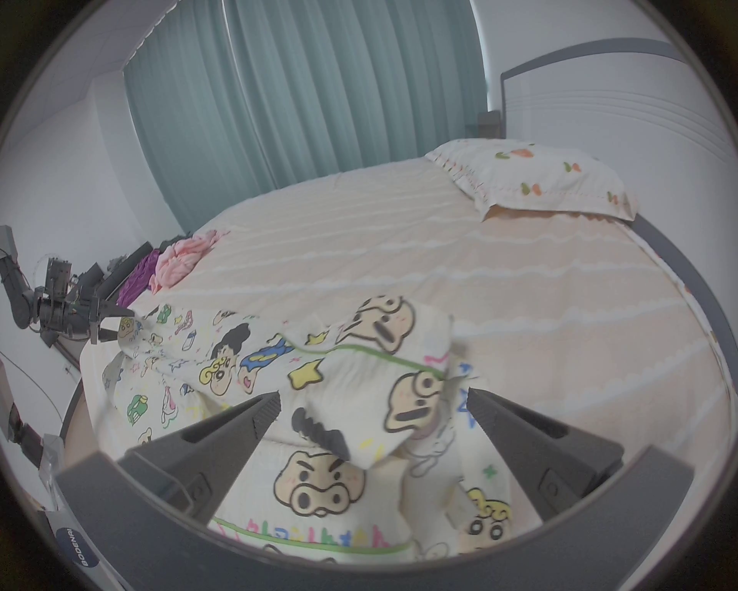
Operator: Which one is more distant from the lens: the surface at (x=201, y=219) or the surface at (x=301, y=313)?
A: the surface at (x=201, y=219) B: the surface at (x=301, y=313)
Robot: A
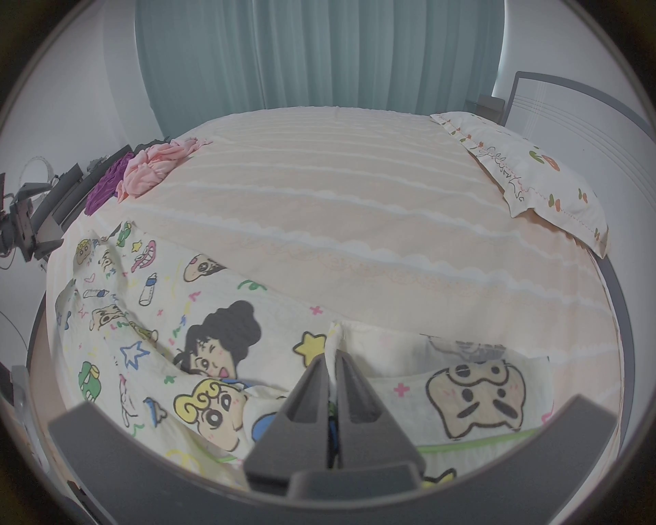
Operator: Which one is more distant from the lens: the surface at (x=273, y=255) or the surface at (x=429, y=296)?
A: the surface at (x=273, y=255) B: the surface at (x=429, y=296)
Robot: A
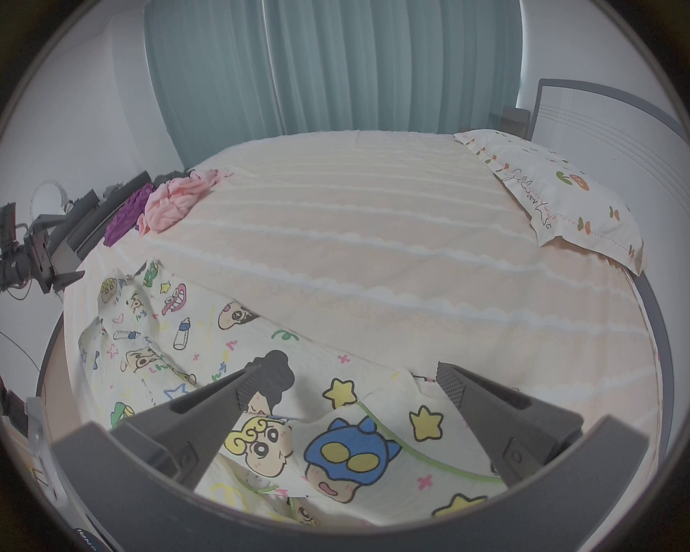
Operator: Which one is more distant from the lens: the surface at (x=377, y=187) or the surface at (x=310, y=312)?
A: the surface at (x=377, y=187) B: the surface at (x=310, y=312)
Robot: A
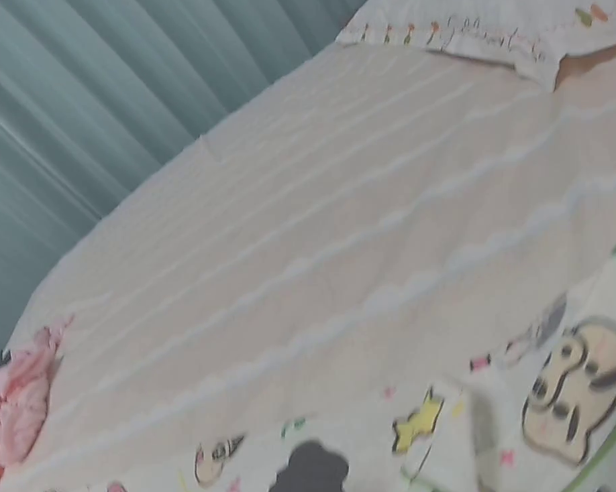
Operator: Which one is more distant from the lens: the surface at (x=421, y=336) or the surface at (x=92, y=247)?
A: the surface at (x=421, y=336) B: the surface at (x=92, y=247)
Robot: B
